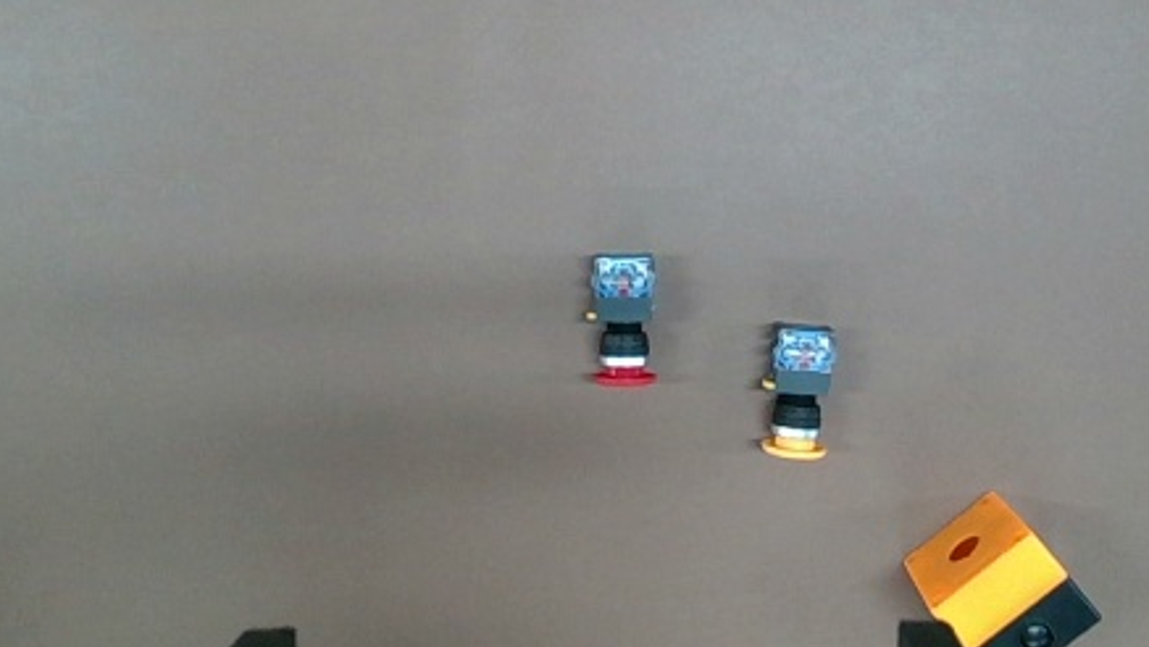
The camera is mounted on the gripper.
Planning a pinch grasp: is the orange block @ column 979, row 577 narrower than the 10 cm finger gap? Yes or no?
Yes

From the camera, how far is the orange block @ column 979, row 577?
55.7 cm

